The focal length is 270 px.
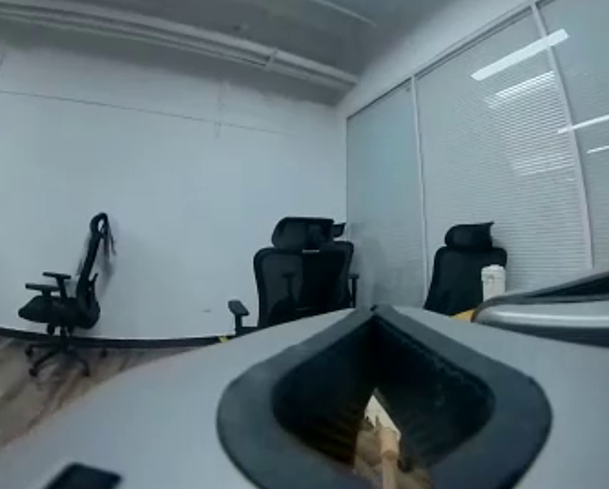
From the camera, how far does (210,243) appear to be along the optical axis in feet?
8.666

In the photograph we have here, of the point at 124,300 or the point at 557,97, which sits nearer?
the point at 557,97

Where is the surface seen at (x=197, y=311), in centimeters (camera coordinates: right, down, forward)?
(-98.4, 63.3, 263.4)

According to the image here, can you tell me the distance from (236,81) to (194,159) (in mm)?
972

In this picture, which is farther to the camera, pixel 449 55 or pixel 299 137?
pixel 299 137

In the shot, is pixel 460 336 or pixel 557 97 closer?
pixel 460 336

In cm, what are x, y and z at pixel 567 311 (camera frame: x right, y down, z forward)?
(8.8, 3.0, 7.2)

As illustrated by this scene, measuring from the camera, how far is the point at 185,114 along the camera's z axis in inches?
97.14

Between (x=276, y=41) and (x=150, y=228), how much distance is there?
2287 mm

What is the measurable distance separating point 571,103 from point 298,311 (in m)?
1.767

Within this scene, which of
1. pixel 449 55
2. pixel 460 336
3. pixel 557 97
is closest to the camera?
pixel 460 336

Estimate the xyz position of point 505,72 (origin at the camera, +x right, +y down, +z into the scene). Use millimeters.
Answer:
(1163, -964, 1108)

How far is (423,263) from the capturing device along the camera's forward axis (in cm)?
191.2

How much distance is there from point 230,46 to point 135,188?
154.8 centimetres

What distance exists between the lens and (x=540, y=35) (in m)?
0.851

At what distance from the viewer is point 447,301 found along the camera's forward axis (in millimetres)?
1442

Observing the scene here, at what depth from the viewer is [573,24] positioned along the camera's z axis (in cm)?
67.3

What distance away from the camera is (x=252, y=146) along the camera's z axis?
107.74 inches

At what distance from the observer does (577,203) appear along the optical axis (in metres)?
0.908

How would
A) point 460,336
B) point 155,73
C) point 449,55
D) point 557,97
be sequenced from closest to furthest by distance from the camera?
point 460,336
point 557,97
point 449,55
point 155,73

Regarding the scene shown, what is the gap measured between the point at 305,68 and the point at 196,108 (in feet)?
3.876

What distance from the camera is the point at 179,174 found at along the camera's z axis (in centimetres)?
249.9

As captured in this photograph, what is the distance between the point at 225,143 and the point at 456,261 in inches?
91.74
